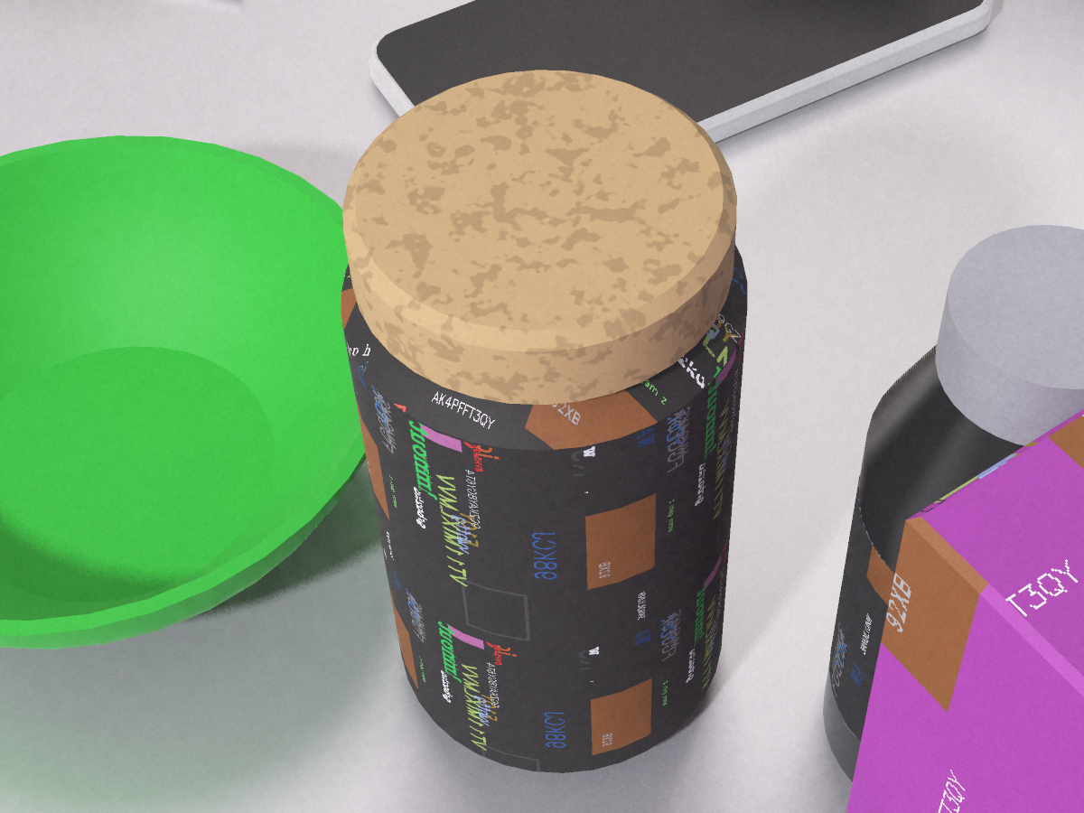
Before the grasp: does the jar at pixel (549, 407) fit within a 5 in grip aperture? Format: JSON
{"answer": true}

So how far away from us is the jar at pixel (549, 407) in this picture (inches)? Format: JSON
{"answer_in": 10.0}

